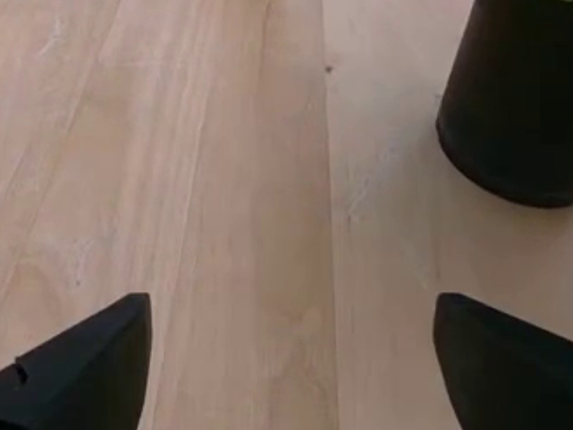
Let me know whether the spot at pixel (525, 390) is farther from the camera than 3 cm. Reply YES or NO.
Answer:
YES
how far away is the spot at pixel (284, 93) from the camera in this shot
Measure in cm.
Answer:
23.1
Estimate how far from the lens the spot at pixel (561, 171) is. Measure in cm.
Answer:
19.9
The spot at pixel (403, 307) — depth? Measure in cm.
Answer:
17.6
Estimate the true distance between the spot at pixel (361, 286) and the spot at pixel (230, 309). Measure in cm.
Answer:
4.2
